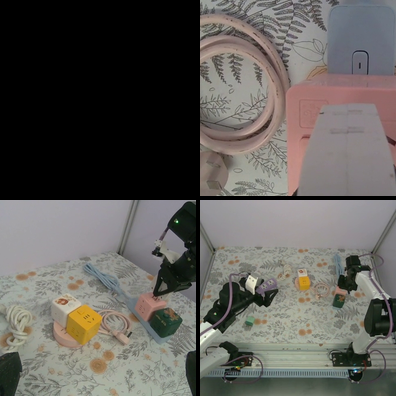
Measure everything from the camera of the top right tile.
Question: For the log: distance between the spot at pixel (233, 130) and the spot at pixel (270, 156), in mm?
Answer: 37 millimeters.

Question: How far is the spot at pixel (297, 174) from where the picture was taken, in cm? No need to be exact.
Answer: 12 centimeters.

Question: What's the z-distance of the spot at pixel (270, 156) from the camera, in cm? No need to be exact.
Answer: 22 centimeters.

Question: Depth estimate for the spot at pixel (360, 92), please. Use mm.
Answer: 105 millimeters.

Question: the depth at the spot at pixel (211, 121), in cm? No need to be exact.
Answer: 23 centimeters.

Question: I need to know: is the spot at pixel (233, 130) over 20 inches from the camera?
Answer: No.

